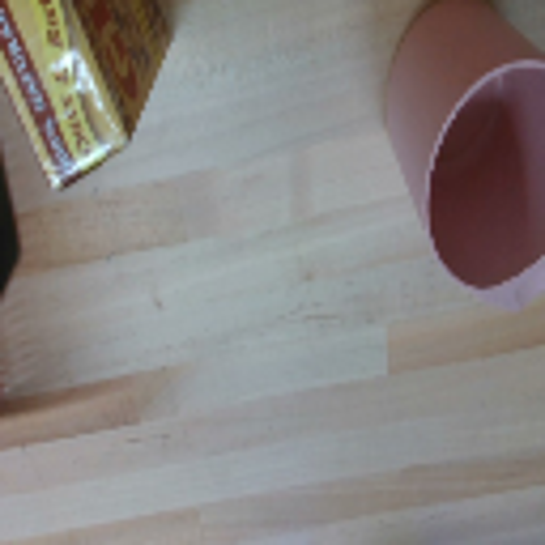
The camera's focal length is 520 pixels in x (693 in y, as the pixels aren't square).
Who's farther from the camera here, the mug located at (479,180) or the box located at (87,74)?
the mug
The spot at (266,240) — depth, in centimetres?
approximately 36.0 centimetres
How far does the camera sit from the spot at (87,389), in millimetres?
approximately 403 millimetres
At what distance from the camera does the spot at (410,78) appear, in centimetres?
approximately 28.7 centimetres
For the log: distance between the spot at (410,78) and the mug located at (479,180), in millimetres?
approximately 69 millimetres
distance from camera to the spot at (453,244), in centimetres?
approximately 28.5 centimetres
